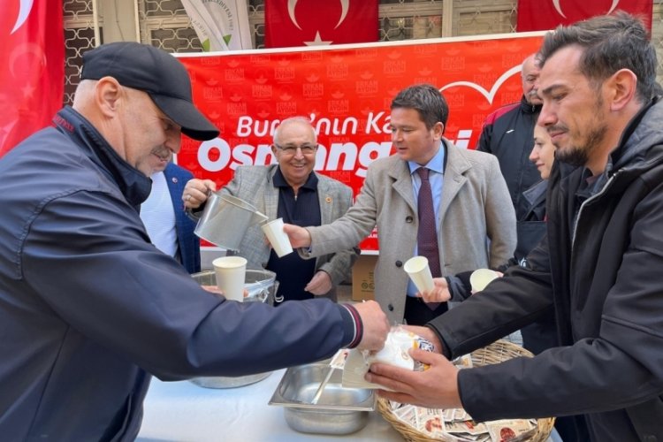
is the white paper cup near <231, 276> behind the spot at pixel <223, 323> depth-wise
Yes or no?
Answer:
Yes
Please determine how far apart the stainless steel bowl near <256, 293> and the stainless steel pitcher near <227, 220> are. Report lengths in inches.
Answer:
Roughly 8.6 inches.
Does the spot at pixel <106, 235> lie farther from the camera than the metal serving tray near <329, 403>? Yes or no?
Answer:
No
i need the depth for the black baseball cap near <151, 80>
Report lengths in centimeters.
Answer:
It's about 125.6 centimeters away.
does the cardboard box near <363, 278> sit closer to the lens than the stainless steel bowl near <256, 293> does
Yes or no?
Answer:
No
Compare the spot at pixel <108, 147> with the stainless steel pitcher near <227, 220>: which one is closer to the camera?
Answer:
The nearer one is the spot at pixel <108, 147>.
